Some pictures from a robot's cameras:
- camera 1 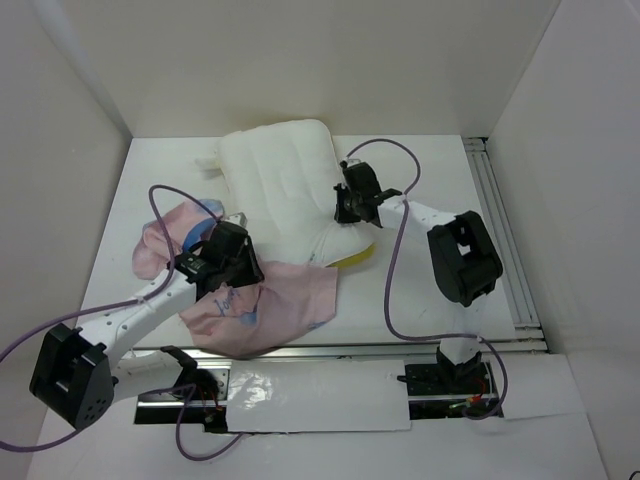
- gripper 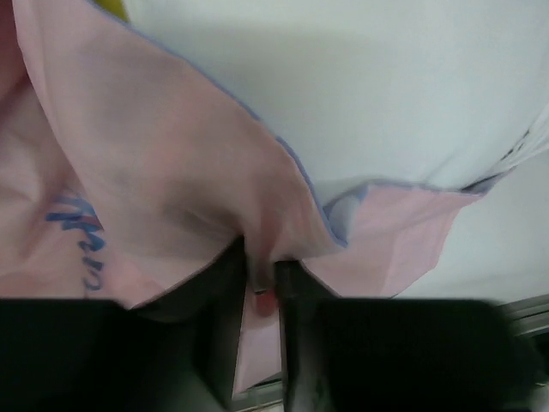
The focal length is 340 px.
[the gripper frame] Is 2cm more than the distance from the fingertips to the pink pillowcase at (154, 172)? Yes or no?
No
